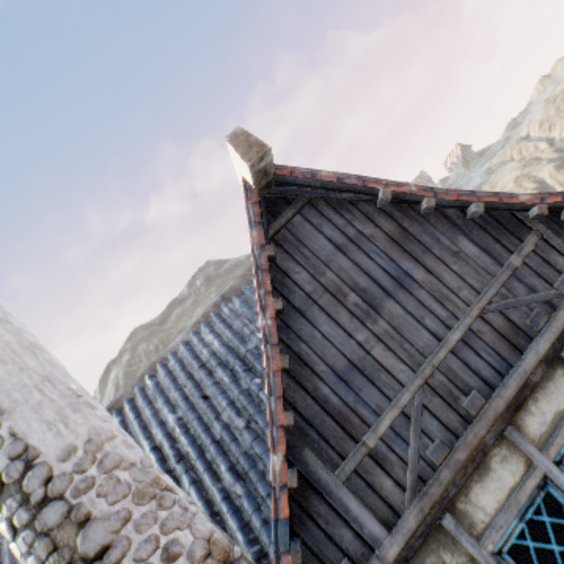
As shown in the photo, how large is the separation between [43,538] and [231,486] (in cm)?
207

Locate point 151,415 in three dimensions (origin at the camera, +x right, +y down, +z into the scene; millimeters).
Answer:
(-1544, 1562, 6731)

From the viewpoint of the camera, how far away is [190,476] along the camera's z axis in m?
5.91

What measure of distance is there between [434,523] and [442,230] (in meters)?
2.38

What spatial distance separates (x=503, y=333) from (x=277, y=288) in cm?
200

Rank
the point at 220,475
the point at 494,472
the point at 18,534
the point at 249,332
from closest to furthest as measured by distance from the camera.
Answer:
the point at 18,534, the point at 494,472, the point at 220,475, the point at 249,332

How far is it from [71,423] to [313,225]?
2.43 metres

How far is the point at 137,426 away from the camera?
6.76 metres

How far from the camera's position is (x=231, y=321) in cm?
711

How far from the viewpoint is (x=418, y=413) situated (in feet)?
13.8

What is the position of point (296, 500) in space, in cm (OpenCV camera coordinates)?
(14, 162, 418)

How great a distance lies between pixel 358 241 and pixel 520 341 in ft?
5.39

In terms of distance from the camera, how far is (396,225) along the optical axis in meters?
4.54

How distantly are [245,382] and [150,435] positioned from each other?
51.9 inches

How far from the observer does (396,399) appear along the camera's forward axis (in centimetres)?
423

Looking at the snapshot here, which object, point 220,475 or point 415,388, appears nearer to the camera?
point 415,388

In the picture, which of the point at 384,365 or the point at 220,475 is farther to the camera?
the point at 220,475

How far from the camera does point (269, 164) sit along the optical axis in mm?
4173

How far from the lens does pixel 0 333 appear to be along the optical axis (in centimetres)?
440

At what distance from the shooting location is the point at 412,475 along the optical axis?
4.14 metres

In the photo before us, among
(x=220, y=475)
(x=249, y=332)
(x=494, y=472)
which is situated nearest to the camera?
(x=494, y=472)

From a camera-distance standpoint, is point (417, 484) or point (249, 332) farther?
point (249, 332)

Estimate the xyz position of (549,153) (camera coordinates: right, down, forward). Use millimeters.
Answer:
(23919, -11444, 41379)
